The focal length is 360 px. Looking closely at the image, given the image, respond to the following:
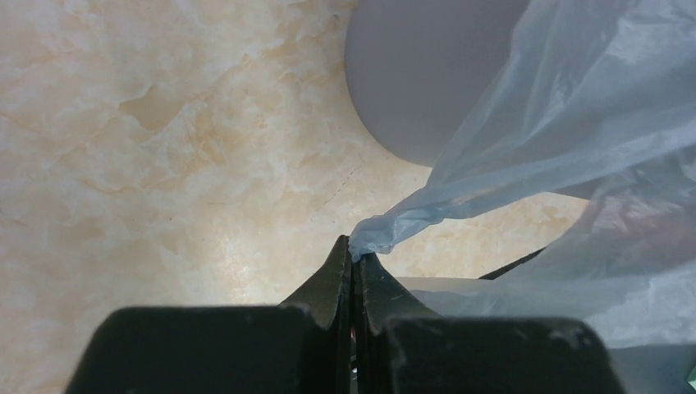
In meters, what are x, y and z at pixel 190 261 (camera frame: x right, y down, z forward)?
(-0.130, 0.051, 0.281)

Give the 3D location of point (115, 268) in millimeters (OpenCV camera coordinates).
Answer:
(-177, 53, 261)

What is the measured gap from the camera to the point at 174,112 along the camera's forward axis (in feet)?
0.86

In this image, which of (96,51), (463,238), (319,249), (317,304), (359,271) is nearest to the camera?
(317,304)

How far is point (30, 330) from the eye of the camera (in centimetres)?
24.5

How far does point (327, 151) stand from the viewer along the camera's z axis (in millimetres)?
316

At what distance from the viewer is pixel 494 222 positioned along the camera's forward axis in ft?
1.33

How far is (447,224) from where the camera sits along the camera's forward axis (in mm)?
379

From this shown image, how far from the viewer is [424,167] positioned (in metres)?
0.36

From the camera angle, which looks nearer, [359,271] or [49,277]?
[359,271]

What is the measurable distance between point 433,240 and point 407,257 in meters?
0.04

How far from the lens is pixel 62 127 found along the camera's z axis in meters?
0.24

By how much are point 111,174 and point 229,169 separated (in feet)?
0.27

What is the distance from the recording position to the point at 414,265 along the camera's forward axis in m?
0.37

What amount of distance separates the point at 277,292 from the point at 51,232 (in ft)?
0.56

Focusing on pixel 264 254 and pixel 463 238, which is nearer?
pixel 264 254

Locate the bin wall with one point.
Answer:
(419, 74)

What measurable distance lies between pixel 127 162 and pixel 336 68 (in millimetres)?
181
